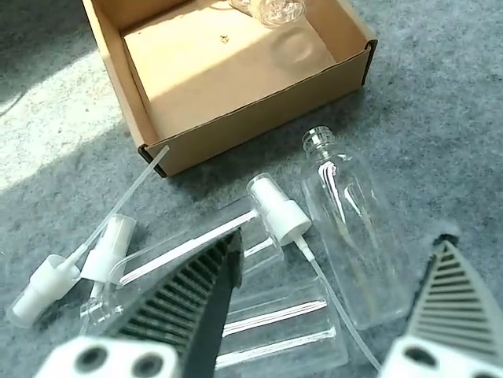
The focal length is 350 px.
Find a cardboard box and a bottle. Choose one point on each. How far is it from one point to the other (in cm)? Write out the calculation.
Cardboard box: at (205, 79), depth ≈ 26.5 cm
Bottle: at (350, 212), depth ≈ 21.3 cm
Difference across the image ≈ 13.4 cm
Depth difference = 26.5 - 21.3 = 5.2 cm
Total distance = √(difference across the image² + depth difference²) = √(13.4² + 5.2²) = 14.4 cm
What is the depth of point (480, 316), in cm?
8.3
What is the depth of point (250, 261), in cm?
21.1
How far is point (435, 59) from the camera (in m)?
0.243
